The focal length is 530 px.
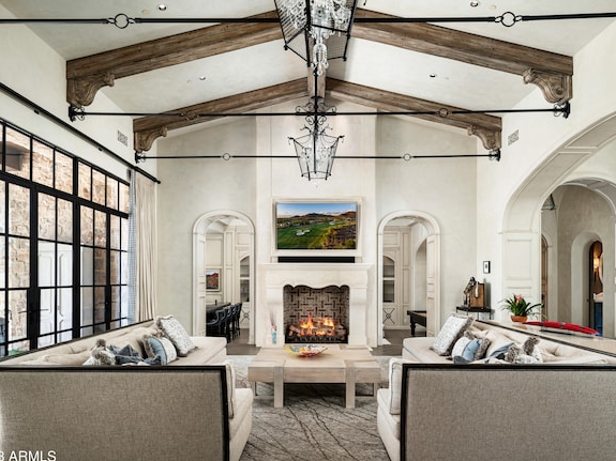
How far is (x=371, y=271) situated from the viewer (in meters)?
9.91

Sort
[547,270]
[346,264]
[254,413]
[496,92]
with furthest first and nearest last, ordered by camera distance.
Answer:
[547,270]
[346,264]
[496,92]
[254,413]

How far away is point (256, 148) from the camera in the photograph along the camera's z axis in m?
10.1

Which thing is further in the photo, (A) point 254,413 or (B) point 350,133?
(B) point 350,133

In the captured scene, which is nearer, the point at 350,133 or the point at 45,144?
the point at 45,144

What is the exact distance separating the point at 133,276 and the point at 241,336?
142 inches

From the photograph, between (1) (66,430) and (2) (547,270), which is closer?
(1) (66,430)

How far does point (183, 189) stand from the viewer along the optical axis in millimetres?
10367

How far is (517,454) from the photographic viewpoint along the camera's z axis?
328 cm

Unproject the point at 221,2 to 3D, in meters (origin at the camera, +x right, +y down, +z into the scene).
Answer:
(-0.98, -2.59, 6.01)

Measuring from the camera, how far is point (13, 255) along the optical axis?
543 cm

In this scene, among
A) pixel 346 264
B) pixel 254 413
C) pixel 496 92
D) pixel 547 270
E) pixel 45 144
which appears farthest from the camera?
pixel 547 270

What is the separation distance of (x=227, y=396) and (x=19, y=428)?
1275mm

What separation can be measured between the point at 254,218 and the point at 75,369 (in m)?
7.09

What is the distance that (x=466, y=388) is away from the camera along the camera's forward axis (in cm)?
328

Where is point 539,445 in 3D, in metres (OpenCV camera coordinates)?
(1.44, 1.34, 3.28)

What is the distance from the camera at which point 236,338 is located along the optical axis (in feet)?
37.2

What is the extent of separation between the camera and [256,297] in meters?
10.1

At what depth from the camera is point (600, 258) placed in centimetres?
1236

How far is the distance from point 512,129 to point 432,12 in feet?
10.2

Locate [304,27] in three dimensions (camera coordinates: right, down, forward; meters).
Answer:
(-0.02, -1.05, 2.73)

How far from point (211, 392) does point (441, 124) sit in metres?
8.06

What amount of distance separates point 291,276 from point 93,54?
499cm
